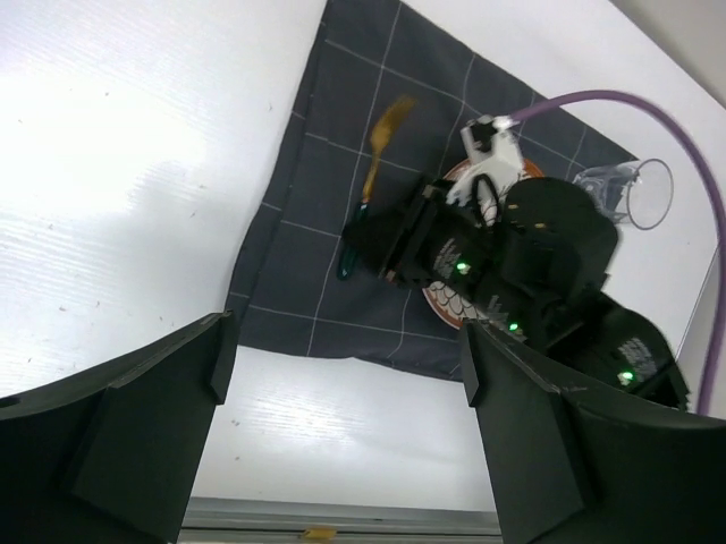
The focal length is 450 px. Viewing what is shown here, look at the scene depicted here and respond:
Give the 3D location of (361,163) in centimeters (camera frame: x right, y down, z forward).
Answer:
(-0.2, -11.4, 45.3)

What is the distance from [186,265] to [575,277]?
0.319 meters

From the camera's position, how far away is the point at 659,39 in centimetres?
60.0

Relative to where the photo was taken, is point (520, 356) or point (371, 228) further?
point (371, 228)

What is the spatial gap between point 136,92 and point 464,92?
12.83 inches

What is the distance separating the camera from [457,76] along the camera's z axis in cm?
48.0

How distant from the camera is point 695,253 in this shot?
732mm

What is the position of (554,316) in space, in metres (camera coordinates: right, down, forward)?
(0.126, 0.027, 0.292)

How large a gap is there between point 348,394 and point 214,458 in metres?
0.153

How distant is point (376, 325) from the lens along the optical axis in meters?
0.474

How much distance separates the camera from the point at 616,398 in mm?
81

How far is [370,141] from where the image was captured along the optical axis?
452mm

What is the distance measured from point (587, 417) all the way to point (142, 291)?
1.301 feet

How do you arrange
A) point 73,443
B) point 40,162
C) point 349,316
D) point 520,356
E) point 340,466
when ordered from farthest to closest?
point 340,466 > point 349,316 > point 40,162 > point 520,356 > point 73,443

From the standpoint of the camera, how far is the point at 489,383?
0.123 metres

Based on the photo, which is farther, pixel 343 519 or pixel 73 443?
pixel 343 519

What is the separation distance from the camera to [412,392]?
537 mm

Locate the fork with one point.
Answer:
(386, 142)
